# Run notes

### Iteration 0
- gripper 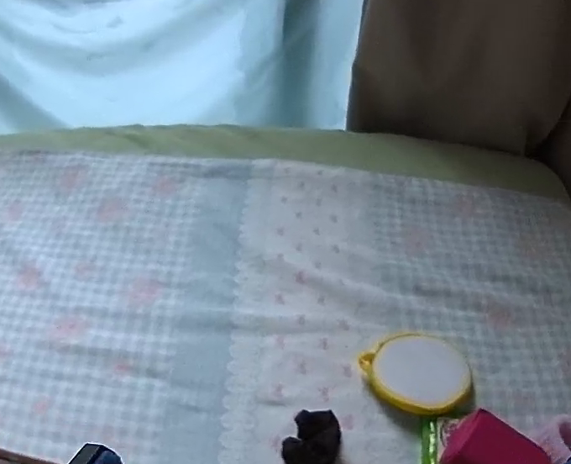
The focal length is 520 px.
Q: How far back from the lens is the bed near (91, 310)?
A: ~60.0 centimeters.
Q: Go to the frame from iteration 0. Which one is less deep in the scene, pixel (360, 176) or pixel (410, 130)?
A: Pixel (360, 176).

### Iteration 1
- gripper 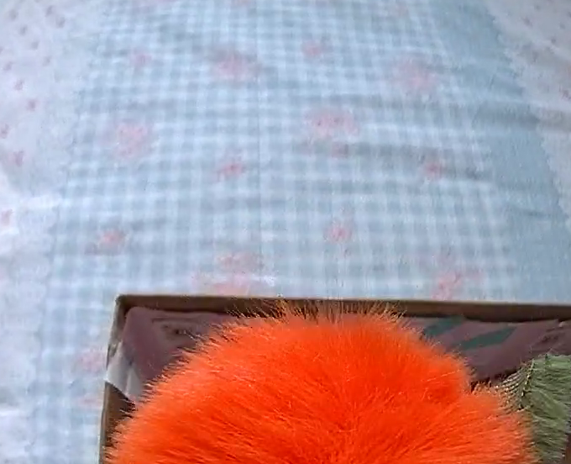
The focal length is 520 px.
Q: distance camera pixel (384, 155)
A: ~43.2 centimeters.
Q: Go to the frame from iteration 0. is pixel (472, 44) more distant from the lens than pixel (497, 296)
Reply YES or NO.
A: YES.
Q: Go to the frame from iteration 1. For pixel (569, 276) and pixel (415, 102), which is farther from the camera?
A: Pixel (415, 102).
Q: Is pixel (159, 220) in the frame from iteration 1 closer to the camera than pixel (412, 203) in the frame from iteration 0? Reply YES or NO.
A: YES.
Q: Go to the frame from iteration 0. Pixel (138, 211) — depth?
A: ~73.0 centimeters.
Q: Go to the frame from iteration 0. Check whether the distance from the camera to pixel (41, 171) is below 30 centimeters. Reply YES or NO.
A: NO.
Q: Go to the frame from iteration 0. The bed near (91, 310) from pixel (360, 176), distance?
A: ~43.8 centimeters.
